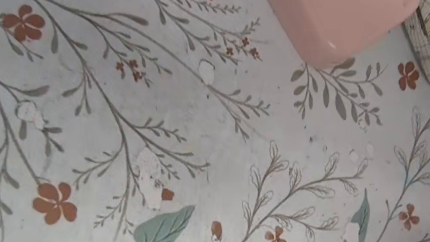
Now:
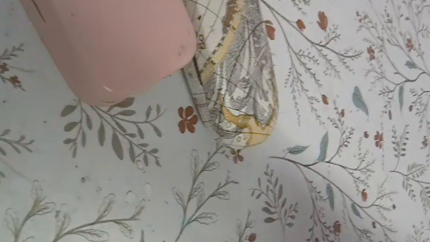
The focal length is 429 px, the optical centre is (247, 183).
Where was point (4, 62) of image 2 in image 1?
[245, 37]
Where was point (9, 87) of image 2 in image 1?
[250, 59]
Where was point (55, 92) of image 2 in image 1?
[286, 59]
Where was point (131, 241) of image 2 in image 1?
[355, 198]
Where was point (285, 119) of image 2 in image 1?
out of view
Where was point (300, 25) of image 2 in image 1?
out of view
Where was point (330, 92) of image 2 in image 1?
out of view
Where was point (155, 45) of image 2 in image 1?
out of view
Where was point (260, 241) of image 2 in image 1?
out of view
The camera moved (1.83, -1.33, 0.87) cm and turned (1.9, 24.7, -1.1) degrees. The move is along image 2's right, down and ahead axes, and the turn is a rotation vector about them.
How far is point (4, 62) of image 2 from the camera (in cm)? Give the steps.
Match in image 1: (245, 37)
Lens distortion: small, but non-square pixels can throw off triangulation
Depth ~ 20.0 cm
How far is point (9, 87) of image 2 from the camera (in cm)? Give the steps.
Match in image 1: (250, 59)
Lens distortion: small, but non-square pixels can throw off triangulation
Depth ~ 20.1 cm
